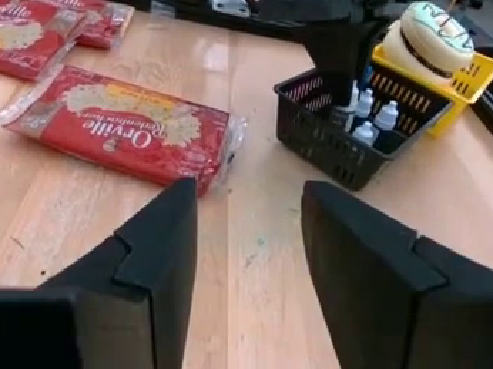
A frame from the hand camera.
Input: Relative to where the hand is now, is the red food packet near (x=148, y=134) left or right? Tell me briefly.
Output: Hmm, left.
Input: What distance along the pointing axis separates the jaws from the red food packet near (x=148, y=134)? I need it in centimetres. Roughly is fine. Tell me briefly.
Output: About 24 cm, forward only.
